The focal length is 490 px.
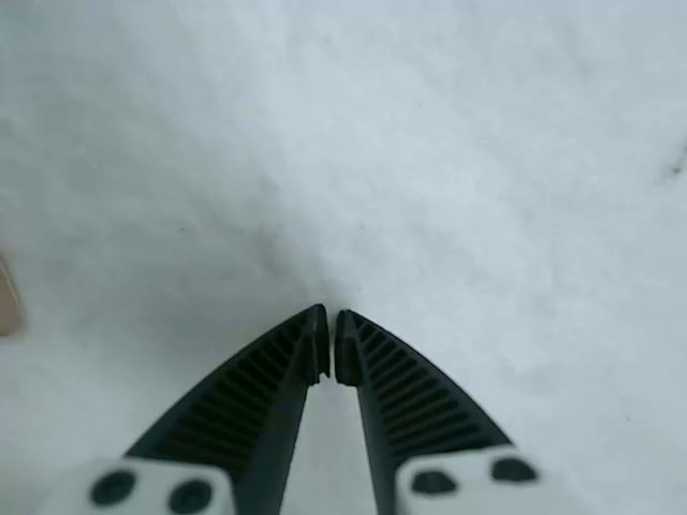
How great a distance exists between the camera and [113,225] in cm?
13.7

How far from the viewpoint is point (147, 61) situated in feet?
0.40

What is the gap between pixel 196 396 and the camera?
95mm

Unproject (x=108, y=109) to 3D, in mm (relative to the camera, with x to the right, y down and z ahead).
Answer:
(-59, -36, 125)

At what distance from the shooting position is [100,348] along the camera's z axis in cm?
15.1

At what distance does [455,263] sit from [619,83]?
0.06m

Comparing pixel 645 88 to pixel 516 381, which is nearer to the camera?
pixel 645 88

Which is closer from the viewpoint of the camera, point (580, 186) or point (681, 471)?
point (580, 186)

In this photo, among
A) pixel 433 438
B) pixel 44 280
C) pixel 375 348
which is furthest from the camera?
pixel 44 280

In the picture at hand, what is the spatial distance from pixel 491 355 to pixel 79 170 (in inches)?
5.20

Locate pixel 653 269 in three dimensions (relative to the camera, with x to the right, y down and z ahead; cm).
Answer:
(9.3, 0.6, 14.4)

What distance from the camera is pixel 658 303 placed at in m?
0.15

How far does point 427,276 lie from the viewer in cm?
14.5

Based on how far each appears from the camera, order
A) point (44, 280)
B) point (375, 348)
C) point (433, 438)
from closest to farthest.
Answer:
point (433, 438) → point (375, 348) → point (44, 280)

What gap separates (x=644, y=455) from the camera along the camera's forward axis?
6.73 inches

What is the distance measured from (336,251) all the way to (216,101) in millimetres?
52

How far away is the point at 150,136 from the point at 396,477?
10.2 centimetres

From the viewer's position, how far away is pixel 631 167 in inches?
5.24

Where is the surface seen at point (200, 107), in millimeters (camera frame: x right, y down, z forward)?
(-35, -37, 126)

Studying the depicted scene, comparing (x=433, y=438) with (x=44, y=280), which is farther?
(x=44, y=280)

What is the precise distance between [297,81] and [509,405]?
122mm

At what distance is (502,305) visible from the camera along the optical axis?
0.15m

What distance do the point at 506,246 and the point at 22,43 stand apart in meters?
0.14
